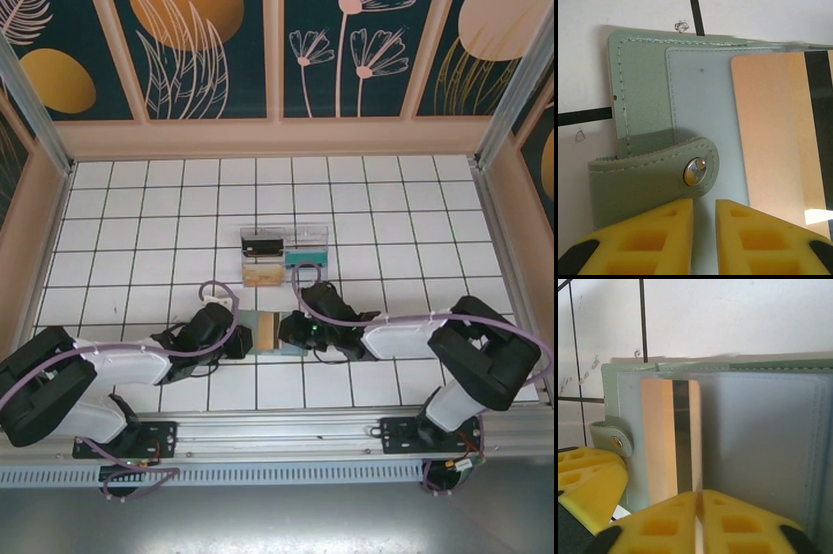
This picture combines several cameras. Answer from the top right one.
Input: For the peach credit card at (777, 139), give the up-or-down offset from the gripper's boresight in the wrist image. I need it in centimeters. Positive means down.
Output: -1.3
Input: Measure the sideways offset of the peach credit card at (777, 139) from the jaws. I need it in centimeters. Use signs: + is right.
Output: 3.0
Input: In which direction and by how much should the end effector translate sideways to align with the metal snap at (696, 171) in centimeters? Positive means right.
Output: -0.3
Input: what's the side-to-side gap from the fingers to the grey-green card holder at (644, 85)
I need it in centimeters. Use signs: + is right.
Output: -2.1
